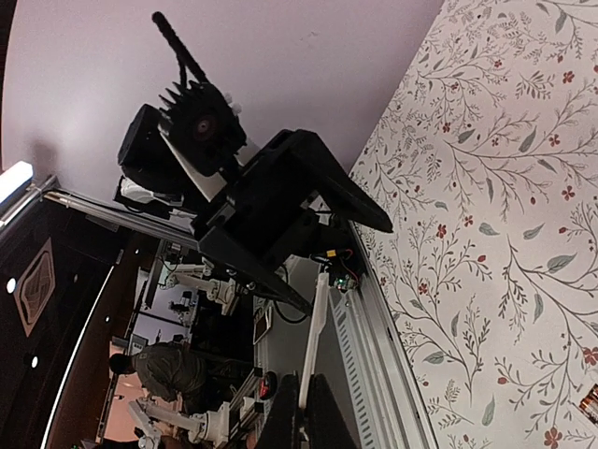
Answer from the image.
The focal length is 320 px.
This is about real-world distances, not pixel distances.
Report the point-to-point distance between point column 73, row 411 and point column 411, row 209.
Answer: 502.8 cm.
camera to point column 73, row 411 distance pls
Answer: 312.8 cm.
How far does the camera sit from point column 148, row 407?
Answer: 87.0 cm.
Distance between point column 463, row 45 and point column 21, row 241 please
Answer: 404.5 cm.
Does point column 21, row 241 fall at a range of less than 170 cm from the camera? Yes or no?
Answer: No.
